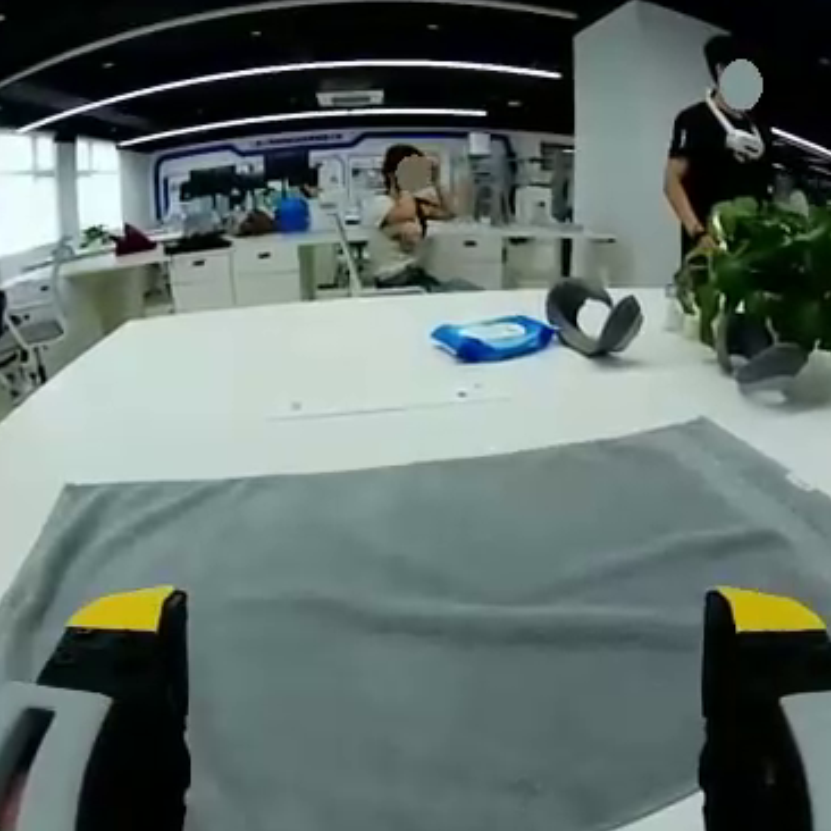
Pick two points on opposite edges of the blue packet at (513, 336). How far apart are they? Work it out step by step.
Actual size ≈ 18.5 cm
Opposite edges: (442, 347), (555, 331)
Size in pixels = √((555 - 442)² + (347 - 331)²) = 114 px
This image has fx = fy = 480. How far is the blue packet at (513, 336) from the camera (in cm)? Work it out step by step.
Depth = focal length × actual size / size in pixels = 480 × 18.5 / 114 = 77.9 cm
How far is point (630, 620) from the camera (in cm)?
26.1
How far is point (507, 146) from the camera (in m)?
5.74
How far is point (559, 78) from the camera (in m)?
4.72
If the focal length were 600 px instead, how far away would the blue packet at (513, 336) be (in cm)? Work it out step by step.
Depth = focal length × actual size / size in pixels = 600 × 18.5 / 114 = 97.4 cm
